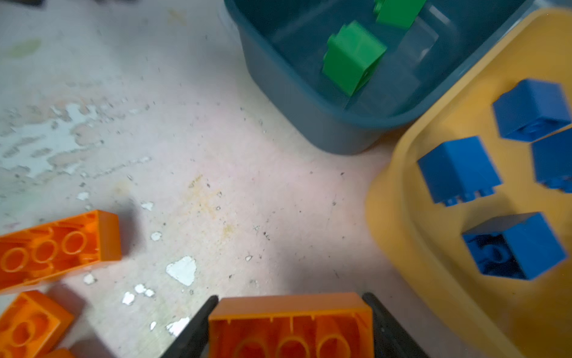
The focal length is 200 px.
<question>Find the distance between the spot at pixel <494, 115> and the camera. I need it in m. No need to be exact. Leave out the unit.</question>
<answer>0.21</answer>
<question>Quick one: the spot at pixel <215, 12> or the spot at pixel <218, 150>, which is farther out from the camera?</question>
<answer>spot at pixel <215, 12></answer>
<question>what is distance between the spot at pixel <102, 20> and the spot at pixel <436, 253>
I need it in m. No need to be exact. Leave out the unit.</question>
<answer>0.37</answer>
